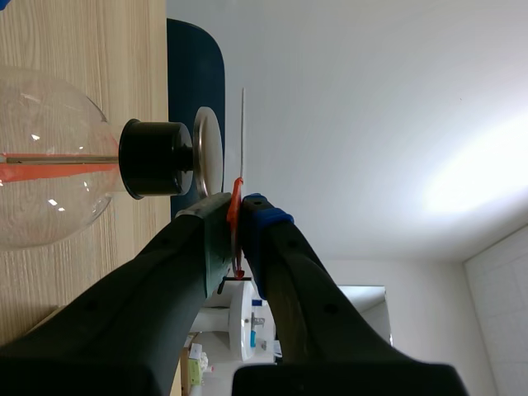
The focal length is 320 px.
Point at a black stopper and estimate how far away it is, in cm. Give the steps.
Position in the image: (154, 148)
Edges: (155, 122), (155, 195)
Span in the image = 195 − 122 = 73 px
Real span ≈ 3.5 cm
Distance from the camera = focal length × real span / span in the image = 320 × 3.5 / 73 = 15.3 cm
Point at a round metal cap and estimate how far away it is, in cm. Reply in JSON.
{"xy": [208, 158], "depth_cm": 15.5}
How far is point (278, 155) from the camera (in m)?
1.513
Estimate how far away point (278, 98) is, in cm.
122.1
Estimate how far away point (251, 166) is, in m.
1.593
